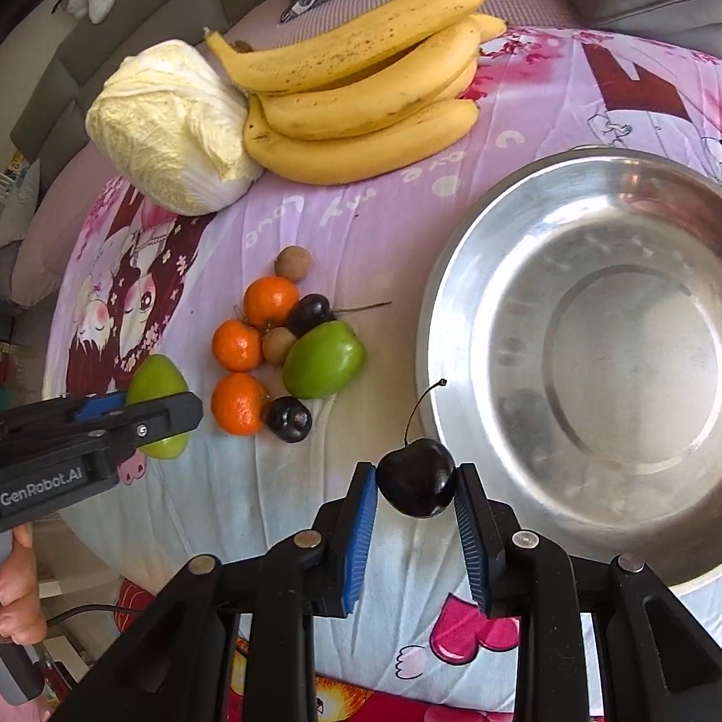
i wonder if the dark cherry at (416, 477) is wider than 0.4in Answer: yes
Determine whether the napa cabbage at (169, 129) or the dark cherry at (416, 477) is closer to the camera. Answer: the dark cherry
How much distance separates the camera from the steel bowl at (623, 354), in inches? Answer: 6.4in
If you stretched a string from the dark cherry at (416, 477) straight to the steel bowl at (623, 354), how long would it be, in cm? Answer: 12.9cm
